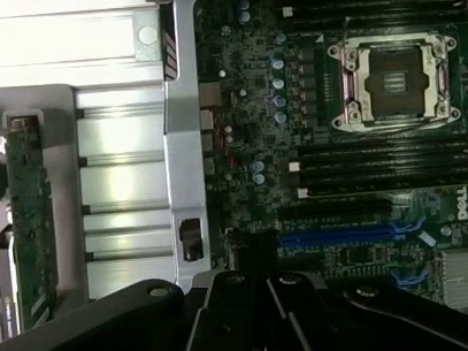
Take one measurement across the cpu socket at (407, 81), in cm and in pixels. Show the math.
Real span ≈ 8.4 cm
Opposite edges: (341, 86), (448, 79)
Span in pixels = √((448 − 341)² + (86 − 79)²) = 107 px
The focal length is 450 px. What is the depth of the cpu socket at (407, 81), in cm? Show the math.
Depth = focal length × real span ÷ span in pixels = 450 × 8.4 ÷ 107 = 35.3 cm
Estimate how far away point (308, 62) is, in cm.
34.8
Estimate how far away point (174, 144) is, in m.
0.203
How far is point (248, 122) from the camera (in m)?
0.351
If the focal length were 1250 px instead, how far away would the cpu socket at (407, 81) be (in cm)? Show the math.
Depth = focal length × real span ÷ span in pixels = 1250 × 8.4 ÷ 107 = 98.1 cm
